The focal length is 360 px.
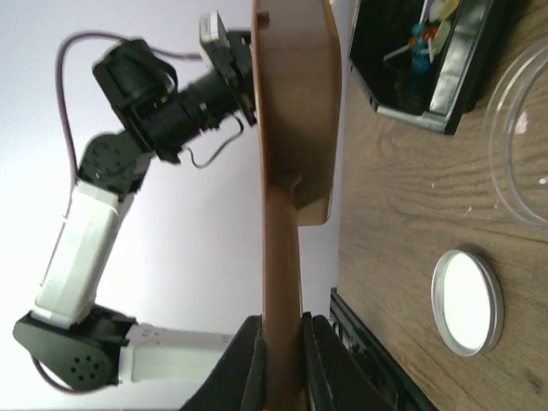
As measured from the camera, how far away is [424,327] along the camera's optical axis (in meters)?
0.377

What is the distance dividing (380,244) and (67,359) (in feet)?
1.396

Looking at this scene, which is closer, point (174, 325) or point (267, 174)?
point (267, 174)

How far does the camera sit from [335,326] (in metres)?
0.764

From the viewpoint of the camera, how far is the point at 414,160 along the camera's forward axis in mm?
411

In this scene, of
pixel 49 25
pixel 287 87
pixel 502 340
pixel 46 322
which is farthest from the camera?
pixel 49 25

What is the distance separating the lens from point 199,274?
30.95 inches

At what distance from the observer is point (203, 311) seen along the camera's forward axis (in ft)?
2.590

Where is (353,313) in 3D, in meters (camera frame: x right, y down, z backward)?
(0.142, 0.193, -0.645)

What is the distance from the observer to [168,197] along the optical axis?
0.778 metres

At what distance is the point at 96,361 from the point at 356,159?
19.76 inches

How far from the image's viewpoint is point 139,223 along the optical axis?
77.2 cm

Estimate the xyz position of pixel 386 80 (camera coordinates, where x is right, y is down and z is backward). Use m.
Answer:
(0.118, -0.131, -0.376)

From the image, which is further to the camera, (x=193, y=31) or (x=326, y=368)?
(x=193, y=31)

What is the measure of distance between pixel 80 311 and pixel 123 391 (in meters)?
0.454

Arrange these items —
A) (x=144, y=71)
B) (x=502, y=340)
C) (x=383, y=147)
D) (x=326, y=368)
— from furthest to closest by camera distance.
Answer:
(x=383, y=147) > (x=144, y=71) > (x=502, y=340) > (x=326, y=368)

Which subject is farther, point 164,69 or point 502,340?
point 164,69

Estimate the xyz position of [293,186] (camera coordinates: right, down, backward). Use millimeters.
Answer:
(6, -6, -111)

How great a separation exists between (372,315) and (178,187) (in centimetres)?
47.3

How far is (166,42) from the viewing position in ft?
2.530

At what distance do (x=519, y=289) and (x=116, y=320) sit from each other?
1.507ft

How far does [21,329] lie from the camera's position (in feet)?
1.385

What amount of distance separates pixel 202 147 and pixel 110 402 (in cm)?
58.6
